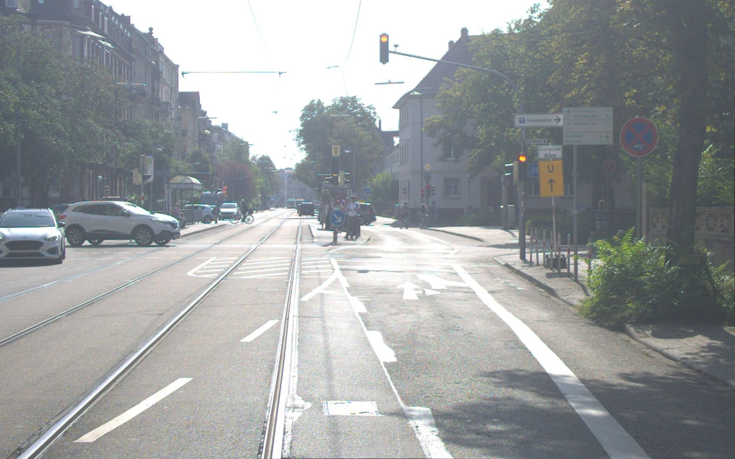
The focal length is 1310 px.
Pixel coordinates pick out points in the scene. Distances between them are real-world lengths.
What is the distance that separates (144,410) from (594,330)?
8841mm

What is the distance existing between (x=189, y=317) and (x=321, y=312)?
6.57 ft

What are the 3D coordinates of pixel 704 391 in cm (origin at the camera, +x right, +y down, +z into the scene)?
(300, 146, 1159)

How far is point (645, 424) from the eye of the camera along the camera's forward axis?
969 centimetres

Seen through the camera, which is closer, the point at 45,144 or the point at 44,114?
the point at 44,114

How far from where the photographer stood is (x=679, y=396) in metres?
11.1

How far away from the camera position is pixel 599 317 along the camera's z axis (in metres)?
19.0

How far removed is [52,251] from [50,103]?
143 feet

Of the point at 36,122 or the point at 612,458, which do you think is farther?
the point at 36,122

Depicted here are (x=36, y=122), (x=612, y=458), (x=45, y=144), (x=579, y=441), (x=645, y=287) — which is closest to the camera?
(x=612, y=458)

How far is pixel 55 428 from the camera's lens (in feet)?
29.1

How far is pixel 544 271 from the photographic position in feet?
100

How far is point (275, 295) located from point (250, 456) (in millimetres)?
13490

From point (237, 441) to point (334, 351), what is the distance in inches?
203

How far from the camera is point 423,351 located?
13966 mm

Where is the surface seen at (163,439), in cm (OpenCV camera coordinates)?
(-129, 137, 841)

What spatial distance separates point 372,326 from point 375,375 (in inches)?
195

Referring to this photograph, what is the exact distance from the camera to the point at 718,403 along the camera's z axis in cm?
1084

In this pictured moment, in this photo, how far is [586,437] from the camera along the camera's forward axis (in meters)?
8.96

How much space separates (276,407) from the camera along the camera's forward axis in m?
9.74

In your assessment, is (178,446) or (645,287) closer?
(178,446)

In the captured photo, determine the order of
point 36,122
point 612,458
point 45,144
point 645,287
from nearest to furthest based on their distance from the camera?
point 612,458 < point 645,287 < point 36,122 < point 45,144

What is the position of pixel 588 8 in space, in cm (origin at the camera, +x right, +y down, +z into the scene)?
(838, -808, 4927)
